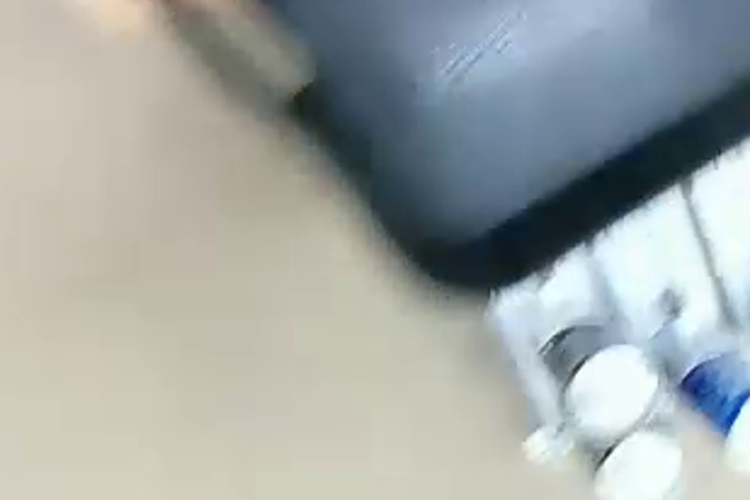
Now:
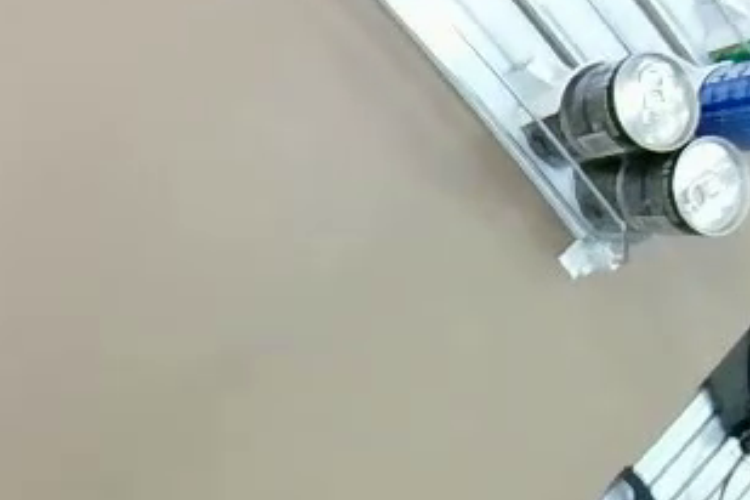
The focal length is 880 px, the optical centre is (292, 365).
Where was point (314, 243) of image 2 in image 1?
[309, 367]
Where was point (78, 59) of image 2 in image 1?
[147, 155]
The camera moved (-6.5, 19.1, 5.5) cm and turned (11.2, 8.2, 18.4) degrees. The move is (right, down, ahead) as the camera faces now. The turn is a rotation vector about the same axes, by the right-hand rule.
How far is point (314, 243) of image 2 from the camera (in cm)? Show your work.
In image 1: (309, 367)
Lens distortion: small
Corrected for the turn = (309, 367) rotated by (-11.2, -8.2, -18.4) degrees = (211, 554)
Disparity in y = 554 − 243 = 311 px
Pixels from centre = 554 − 365 = 189 px
Depth = (focal length × move down − pixels from centre × move ahead) / disparity = (880 × 19.1 − 189 × 5.5) / 311 = (16808 − 1039.5) / 311 = 15768.5 / 311 = 50.7 cm
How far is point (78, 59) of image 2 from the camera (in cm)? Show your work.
In image 1: (147, 155)
Lens distortion: too large to triangulate
Depth by eye ≈ 46.8 cm
